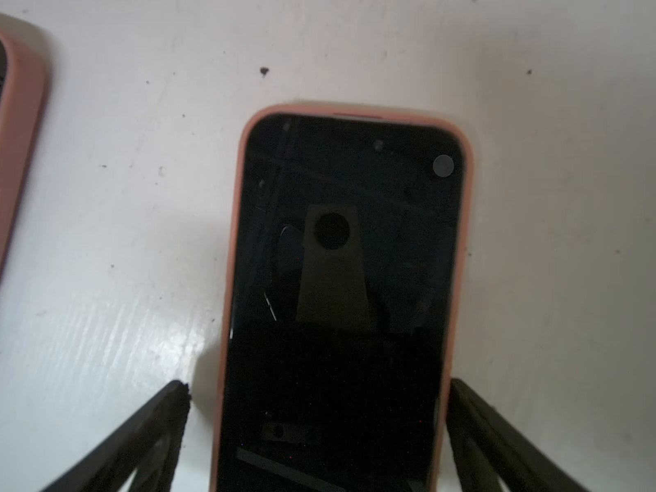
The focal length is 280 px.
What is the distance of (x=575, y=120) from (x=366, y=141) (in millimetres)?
74

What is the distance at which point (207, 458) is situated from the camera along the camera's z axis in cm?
10.1

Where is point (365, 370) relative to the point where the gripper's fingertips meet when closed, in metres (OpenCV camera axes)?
(0.018, -0.010, -0.004)

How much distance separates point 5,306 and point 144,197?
65 millimetres

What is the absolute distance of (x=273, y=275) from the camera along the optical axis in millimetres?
90

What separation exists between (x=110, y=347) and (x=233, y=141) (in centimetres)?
8.5

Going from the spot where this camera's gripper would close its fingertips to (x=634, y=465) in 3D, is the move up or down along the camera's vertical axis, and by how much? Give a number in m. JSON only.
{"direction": "down", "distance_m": 0.023}

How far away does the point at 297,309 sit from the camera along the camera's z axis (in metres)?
0.09

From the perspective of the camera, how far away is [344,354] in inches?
3.60

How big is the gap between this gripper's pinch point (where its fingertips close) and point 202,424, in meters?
0.04

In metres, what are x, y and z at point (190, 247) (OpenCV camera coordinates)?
(-0.050, 0.001, 0.098)

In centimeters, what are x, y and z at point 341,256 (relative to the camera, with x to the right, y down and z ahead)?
(0.4, 0.3, 9.0)

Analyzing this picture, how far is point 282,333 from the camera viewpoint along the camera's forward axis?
91 mm

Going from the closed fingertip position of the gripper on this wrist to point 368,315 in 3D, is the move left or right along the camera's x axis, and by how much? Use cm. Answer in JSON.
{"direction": "right", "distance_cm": 1.9}

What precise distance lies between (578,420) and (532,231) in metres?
0.06

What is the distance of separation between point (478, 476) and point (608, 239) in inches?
3.35

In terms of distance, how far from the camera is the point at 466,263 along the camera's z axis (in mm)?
99

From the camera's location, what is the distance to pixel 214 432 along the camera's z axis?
0.09 metres

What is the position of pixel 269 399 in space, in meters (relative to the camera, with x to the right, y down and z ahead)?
(-0.019, 0.048, 0.092)

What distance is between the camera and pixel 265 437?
9.2 centimetres

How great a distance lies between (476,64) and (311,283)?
0.09 m

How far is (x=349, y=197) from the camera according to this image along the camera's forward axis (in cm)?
8.9
